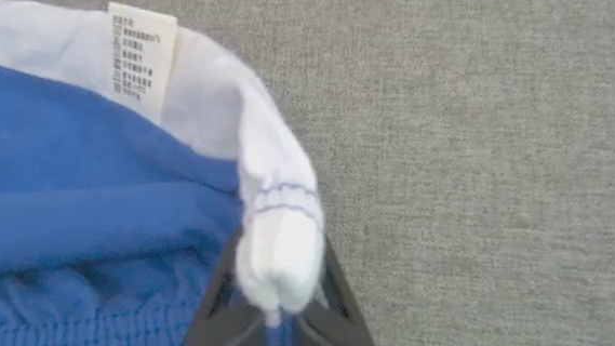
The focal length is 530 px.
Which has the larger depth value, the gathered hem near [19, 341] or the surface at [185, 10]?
surface at [185, 10]
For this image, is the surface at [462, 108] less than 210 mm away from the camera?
yes
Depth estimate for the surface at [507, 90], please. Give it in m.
0.147
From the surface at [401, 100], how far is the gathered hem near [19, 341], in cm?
11.2
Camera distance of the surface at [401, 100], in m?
0.149
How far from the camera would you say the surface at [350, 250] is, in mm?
136
